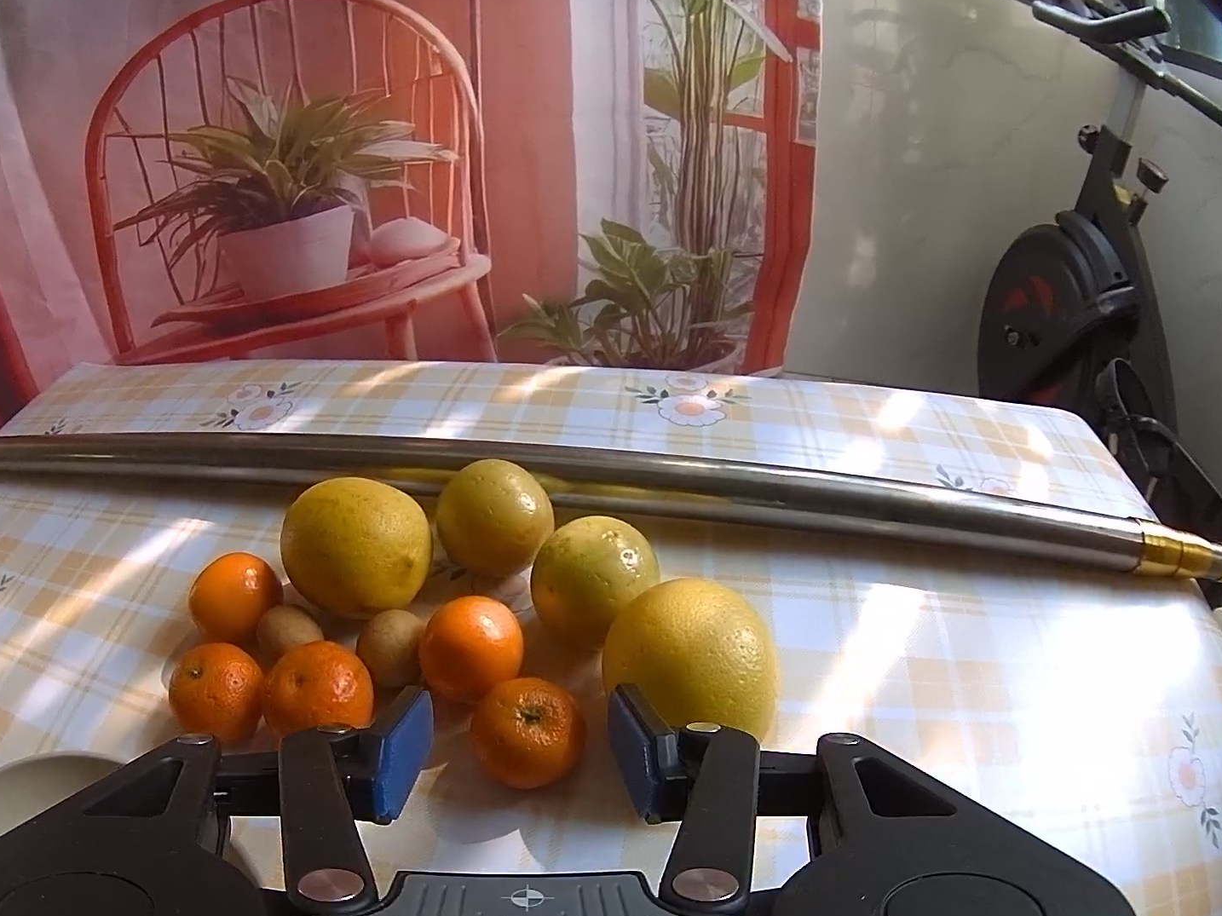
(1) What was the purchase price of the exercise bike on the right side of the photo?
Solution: The purchase price of the exercise bike cannot be determined from the photo.
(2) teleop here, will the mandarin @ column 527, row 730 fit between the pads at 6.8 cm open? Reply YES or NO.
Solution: YES
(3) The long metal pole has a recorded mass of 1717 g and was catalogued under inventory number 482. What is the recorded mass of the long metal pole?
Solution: The recorded mass of the long metal pole is 1717 g.
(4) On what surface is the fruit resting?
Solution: The fruit is resting on a table covered with a checked, floral-patterned cloth.
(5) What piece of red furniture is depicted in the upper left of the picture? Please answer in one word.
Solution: Chair
